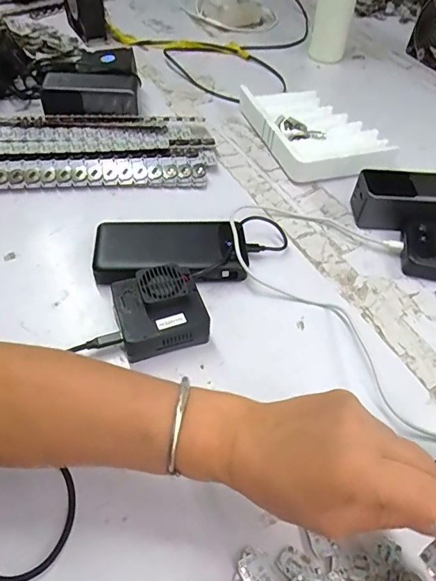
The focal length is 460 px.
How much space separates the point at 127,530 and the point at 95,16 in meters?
0.887

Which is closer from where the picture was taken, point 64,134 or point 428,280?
point 428,280

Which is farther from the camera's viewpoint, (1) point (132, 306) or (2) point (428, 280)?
(2) point (428, 280)

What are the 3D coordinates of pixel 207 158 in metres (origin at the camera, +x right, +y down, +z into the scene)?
(-0.014, -0.174, 0.603)

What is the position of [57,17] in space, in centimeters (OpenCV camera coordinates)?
(-34.4, -58.5, 97.9)

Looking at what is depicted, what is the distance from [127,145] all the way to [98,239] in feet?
0.577

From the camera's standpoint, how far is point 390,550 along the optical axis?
0.318 m

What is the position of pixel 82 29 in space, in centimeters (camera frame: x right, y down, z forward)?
(-25.1, -48.6, 85.0)

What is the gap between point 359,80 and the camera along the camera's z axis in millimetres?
823

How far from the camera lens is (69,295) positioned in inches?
17.81

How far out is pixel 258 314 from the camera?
0.454 metres

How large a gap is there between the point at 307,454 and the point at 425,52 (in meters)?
0.903

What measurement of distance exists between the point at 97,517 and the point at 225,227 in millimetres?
305

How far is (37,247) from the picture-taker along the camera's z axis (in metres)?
0.495

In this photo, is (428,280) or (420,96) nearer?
(428,280)

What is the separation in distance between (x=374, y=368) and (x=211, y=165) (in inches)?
13.19

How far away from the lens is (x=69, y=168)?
0.559 meters

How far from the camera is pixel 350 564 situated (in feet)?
1.020

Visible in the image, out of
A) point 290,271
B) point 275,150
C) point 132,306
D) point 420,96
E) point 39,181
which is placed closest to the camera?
point 132,306

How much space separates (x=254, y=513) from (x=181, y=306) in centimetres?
17.5

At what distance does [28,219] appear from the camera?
1.713ft

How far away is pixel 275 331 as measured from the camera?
44.2 cm

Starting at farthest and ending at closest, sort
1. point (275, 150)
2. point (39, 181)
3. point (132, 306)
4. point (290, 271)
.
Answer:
1. point (275, 150)
2. point (39, 181)
3. point (290, 271)
4. point (132, 306)
